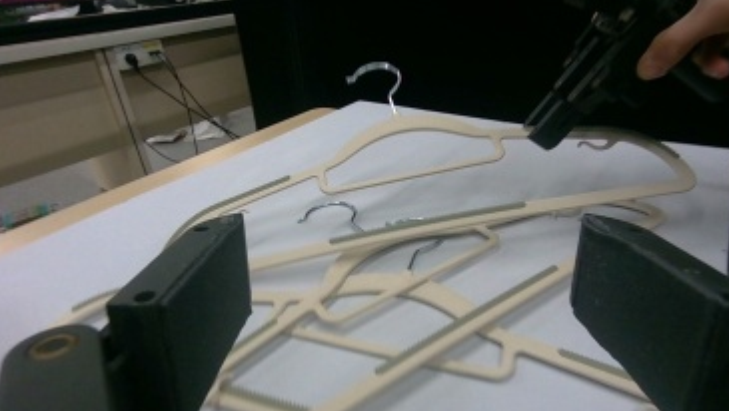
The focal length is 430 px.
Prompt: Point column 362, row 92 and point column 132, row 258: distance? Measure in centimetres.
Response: 99.2 centimetres

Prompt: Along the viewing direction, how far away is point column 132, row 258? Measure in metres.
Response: 0.356 metres

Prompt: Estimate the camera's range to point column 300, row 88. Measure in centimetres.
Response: 135.0 centimetres

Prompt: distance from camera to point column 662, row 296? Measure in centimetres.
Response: 7.3 centimetres

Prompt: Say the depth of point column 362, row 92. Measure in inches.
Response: 49.5 inches

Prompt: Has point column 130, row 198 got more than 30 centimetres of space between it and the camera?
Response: yes

